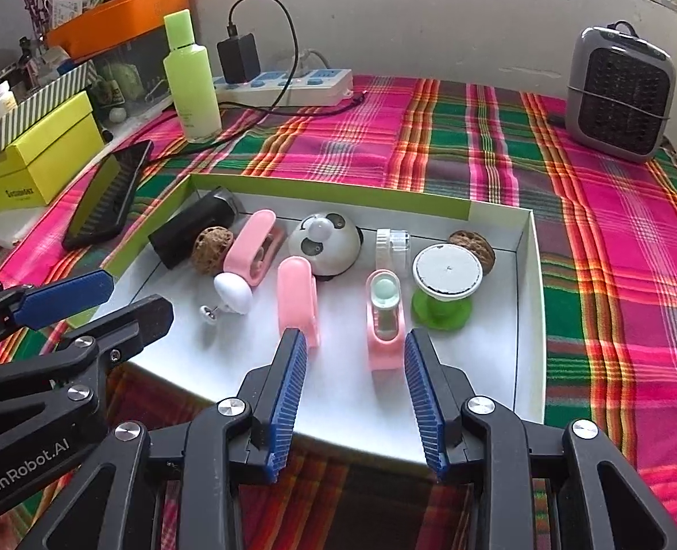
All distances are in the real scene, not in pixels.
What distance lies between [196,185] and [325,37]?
414 mm

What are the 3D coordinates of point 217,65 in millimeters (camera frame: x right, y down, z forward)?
(-242, -406, 576)

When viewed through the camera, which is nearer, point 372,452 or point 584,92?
point 372,452

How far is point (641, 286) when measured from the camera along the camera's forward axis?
173 millimetres

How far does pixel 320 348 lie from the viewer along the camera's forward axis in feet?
0.59

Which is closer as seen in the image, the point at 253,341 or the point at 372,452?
the point at 372,452

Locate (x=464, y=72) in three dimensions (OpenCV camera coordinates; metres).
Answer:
(0.200, -0.320, 0.471)

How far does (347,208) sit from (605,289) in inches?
6.94

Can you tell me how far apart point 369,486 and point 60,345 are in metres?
0.13

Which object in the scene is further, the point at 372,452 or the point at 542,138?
the point at 542,138

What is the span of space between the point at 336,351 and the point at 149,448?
0.389 ft

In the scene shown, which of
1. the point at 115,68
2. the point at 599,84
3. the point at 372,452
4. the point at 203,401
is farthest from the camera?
the point at 115,68

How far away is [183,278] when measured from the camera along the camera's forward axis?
0.726ft

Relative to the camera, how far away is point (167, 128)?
1.365 feet

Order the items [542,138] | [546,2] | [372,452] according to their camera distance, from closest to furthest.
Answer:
[372,452]
[542,138]
[546,2]

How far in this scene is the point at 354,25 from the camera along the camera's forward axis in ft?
1.53

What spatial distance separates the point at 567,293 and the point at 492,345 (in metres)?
0.07

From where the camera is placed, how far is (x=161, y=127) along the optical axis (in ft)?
1.40

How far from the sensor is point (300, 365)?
11.1 centimetres

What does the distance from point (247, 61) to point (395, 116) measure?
225 mm

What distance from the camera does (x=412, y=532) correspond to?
4.58 inches

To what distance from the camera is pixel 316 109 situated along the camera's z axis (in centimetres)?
38.0

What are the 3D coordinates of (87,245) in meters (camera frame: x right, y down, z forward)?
(-0.231, -0.023, 0.265)
